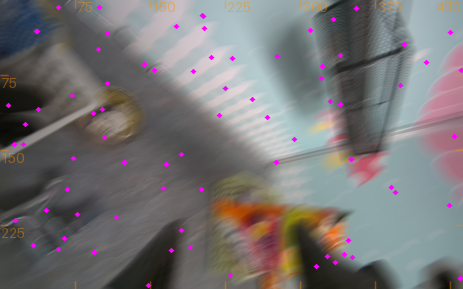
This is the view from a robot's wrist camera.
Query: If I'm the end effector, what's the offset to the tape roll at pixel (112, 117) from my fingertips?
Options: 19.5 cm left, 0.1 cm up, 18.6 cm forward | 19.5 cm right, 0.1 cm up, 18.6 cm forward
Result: 19.5 cm left, 0.1 cm up, 18.6 cm forward
